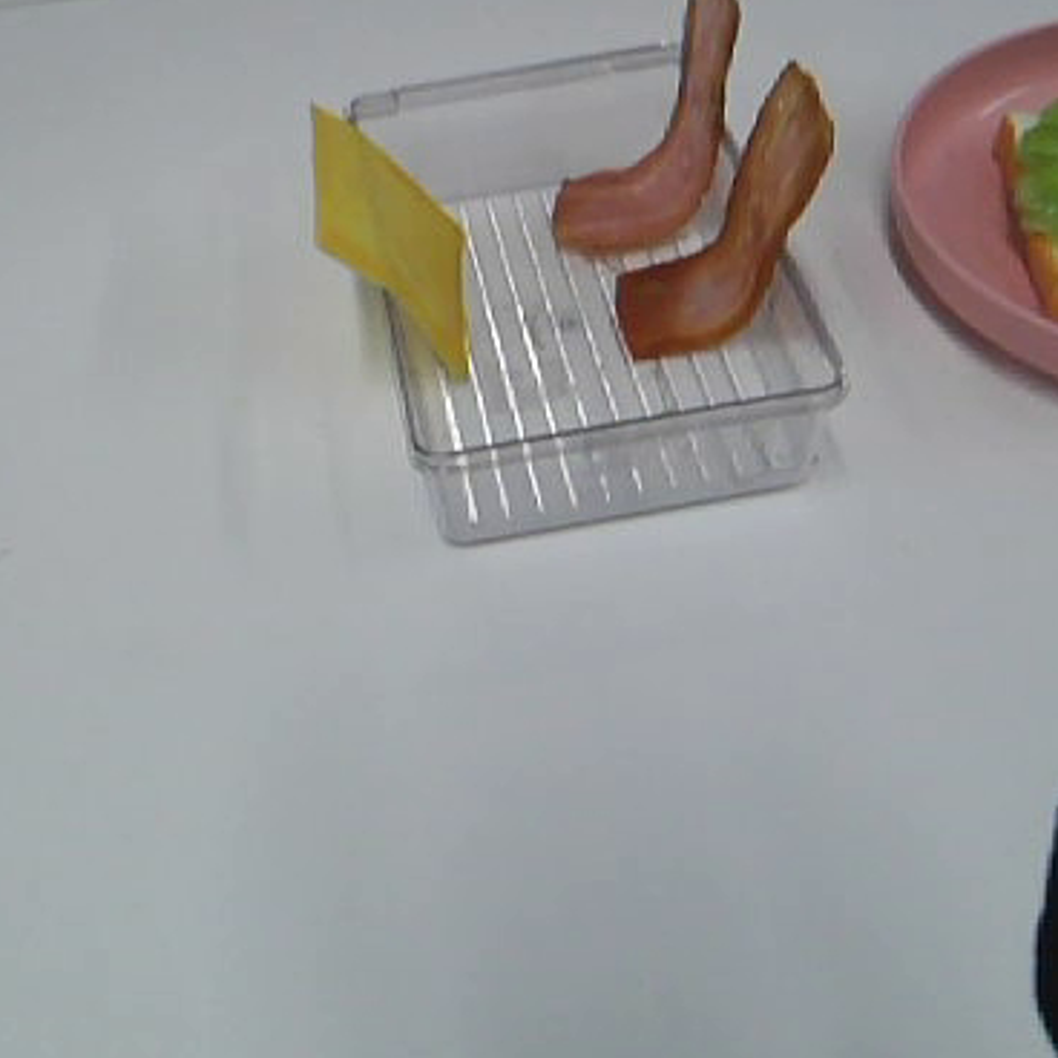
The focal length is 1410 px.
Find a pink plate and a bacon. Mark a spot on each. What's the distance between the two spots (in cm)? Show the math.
Pink plate: at (947, 179), depth ≈ 54.2 cm
Bacon: at (613, 208), depth ≈ 53.3 cm
Difference in the image plane ≈ 12.8 cm
Depth difference = 54.2 - 53.3 = 0.9 cm
Total distance = √(difference in the image plane² + depth difference²) = √(12.8² + 0.9²) = 12.8 cm
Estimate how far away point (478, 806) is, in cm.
39.5
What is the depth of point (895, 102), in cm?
58.7
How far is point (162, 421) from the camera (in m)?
0.498
